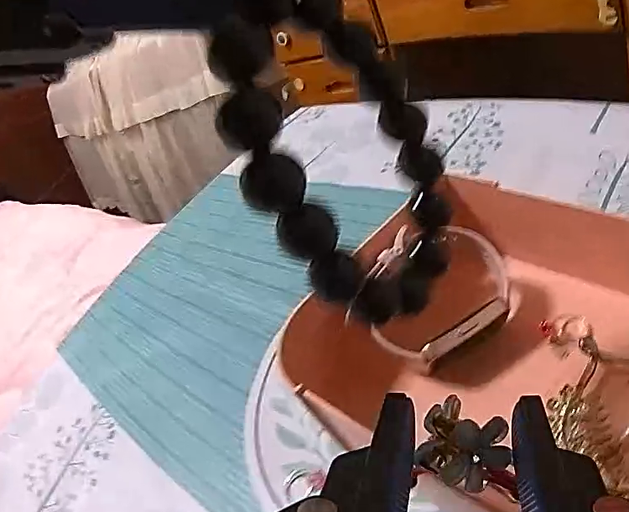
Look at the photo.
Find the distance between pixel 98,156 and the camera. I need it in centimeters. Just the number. 217.6
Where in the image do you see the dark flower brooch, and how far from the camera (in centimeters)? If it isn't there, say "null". 464,451, 11.6 cm
